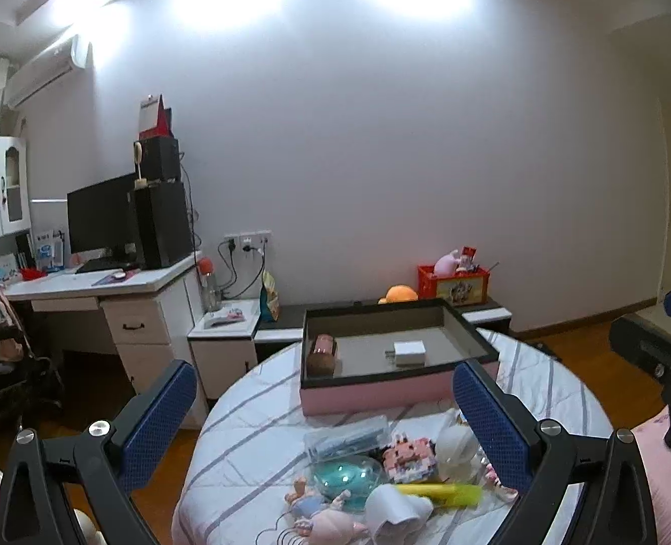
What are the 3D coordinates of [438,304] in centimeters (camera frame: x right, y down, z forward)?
(20.7, 6.5, 59.8)

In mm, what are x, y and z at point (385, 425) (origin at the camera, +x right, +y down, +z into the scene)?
(53, 158, 292)

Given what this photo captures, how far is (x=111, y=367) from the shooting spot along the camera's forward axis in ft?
5.373

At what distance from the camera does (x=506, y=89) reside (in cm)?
134.2

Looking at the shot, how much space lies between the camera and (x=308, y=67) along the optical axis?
1288mm

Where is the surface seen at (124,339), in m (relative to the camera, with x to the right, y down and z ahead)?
(-0.860, 0.277, 1.034)

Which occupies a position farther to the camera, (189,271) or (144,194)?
(189,271)

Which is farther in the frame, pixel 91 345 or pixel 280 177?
pixel 91 345

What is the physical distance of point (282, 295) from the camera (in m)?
1.591

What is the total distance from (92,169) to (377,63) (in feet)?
5.629

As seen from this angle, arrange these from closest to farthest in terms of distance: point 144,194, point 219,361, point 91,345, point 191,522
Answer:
point 191,522, point 144,194, point 219,361, point 91,345

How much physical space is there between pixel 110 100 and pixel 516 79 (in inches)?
93.52

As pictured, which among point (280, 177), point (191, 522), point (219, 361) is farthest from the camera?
point (280, 177)

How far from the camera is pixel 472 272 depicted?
4.665 feet

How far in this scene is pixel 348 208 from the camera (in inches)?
58.64

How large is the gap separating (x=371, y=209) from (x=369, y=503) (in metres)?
1.387

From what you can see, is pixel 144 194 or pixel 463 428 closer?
pixel 463 428

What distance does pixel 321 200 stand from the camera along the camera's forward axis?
1473 mm

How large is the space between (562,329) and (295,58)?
2379mm

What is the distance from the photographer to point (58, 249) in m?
1.407

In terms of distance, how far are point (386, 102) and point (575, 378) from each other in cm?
142.0

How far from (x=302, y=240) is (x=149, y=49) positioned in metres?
1.464

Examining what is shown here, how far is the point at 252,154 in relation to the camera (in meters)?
1.393
